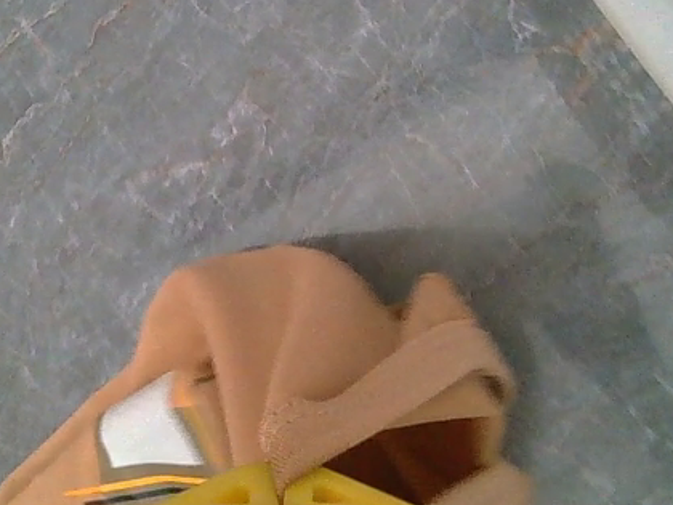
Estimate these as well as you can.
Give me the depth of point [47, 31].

31.0 centimetres.

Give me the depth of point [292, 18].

26.8 centimetres.

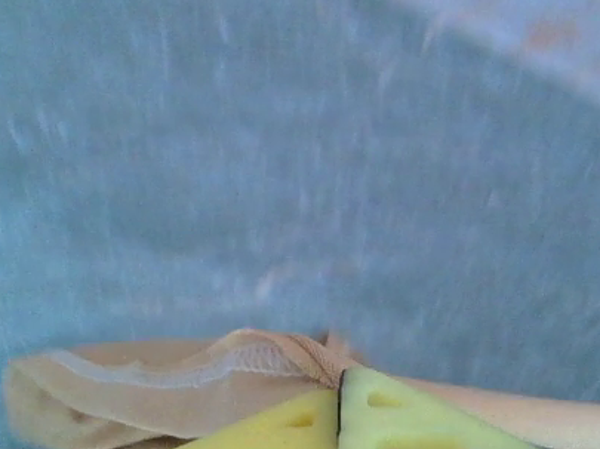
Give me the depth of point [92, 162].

37.6 centimetres.

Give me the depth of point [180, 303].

37.9 centimetres.

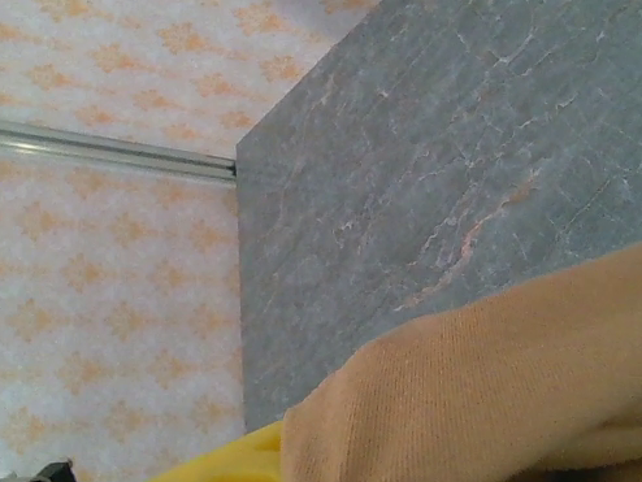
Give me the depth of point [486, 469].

6.1 centimetres.

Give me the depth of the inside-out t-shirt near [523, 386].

6.5 centimetres.

